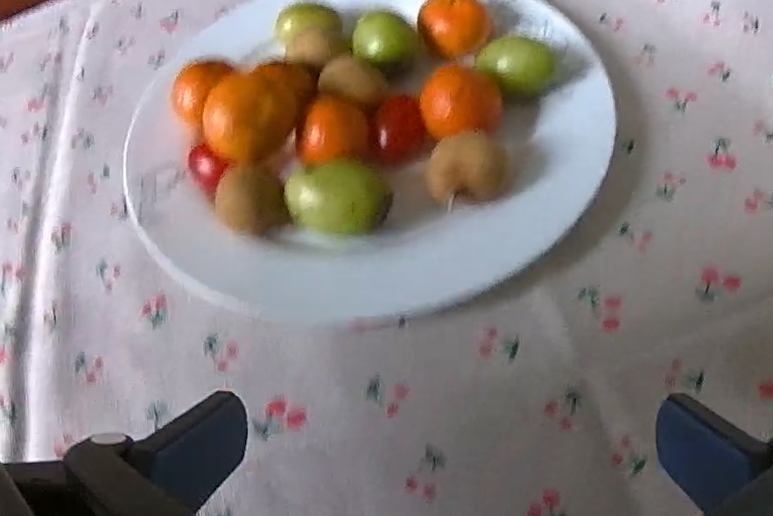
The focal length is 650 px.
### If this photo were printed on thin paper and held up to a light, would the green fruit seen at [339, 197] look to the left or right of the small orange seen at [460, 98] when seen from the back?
Right

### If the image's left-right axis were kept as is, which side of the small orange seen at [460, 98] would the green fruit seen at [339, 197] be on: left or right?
Left

